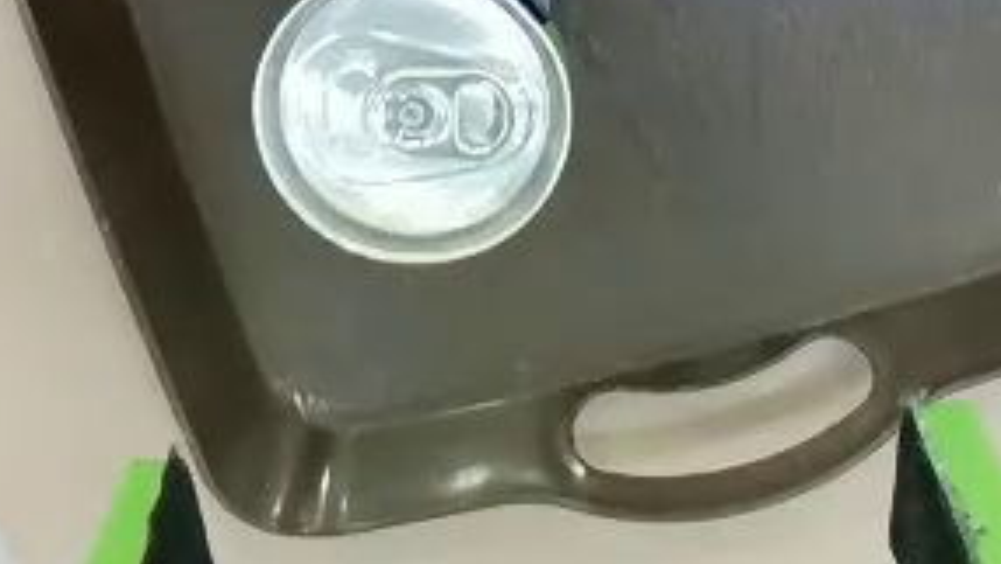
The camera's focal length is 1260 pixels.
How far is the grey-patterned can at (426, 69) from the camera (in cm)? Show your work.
True size ~ 5.1 cm
Endpoints: (253, 95), (557, 50)
Size in the image = sqrt((557 - 253)**2 + (95 - 50)**2) = 307 px
Distance = focal length * true size / size in the image = 1260 * 5.1 / 307 = 20.9 cm
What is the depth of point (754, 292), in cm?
34.5
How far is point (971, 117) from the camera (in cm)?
32.8
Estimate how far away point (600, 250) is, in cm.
34.2
